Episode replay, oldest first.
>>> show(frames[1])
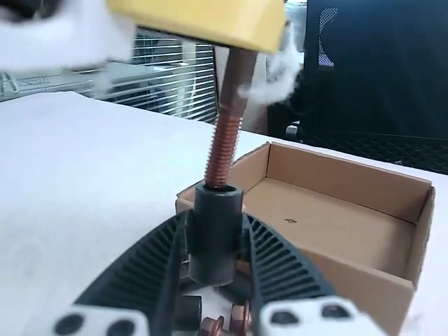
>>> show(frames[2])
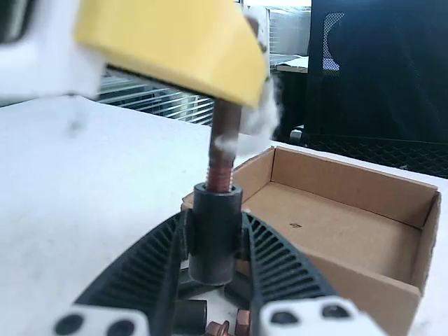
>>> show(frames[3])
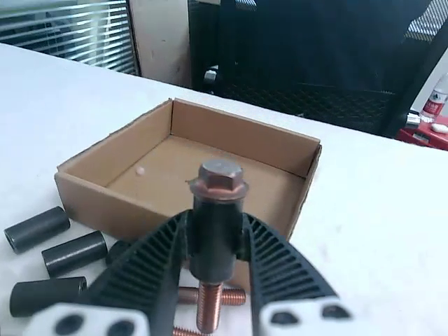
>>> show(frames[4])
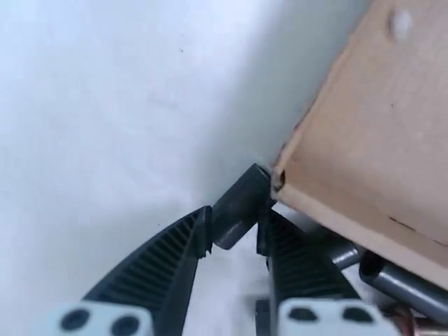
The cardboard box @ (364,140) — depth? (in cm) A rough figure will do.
13 cm
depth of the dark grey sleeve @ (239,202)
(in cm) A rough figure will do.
13 cm
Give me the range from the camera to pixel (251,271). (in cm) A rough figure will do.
14 cm
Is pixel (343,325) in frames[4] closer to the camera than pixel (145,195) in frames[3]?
yes
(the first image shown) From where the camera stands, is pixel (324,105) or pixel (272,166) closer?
pixel (272,166)
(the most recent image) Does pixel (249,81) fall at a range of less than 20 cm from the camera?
yes
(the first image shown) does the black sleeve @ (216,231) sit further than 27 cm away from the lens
no
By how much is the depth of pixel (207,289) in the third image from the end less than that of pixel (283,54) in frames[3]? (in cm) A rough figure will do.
42 cm
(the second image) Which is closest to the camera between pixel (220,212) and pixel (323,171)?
pixel (220,212)
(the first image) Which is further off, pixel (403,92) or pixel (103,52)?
pixel (403,92)
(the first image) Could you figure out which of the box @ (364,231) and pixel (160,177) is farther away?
pixel (160,177)
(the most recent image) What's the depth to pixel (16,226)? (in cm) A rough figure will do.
15 cm
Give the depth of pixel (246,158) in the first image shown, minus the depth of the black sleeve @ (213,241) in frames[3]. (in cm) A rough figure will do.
19 cm
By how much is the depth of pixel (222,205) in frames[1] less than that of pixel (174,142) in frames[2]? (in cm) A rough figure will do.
37 cm
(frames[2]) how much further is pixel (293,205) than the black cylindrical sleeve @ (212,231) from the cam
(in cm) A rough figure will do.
19 cm
